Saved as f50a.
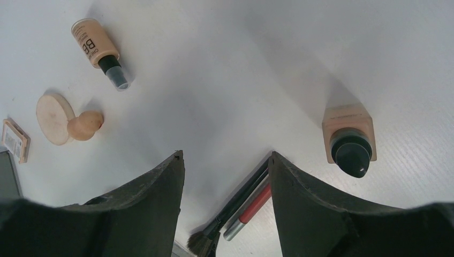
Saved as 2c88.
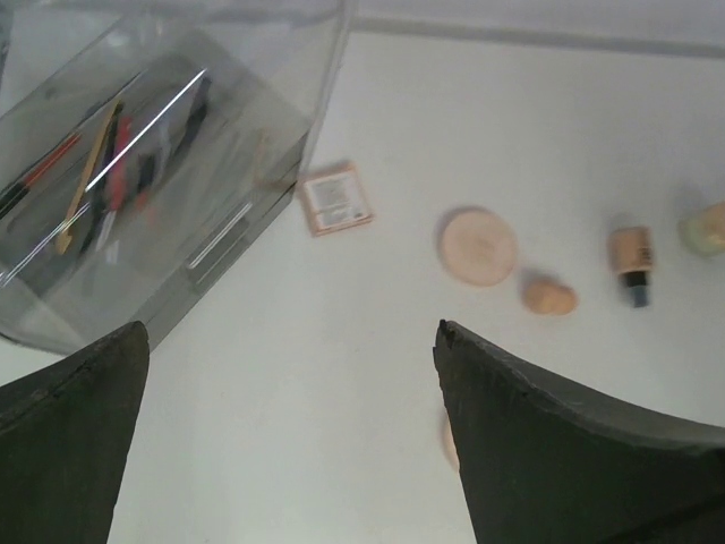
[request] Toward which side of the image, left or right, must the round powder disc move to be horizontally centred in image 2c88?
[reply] left
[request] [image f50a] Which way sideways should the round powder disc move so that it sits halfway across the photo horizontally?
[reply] right
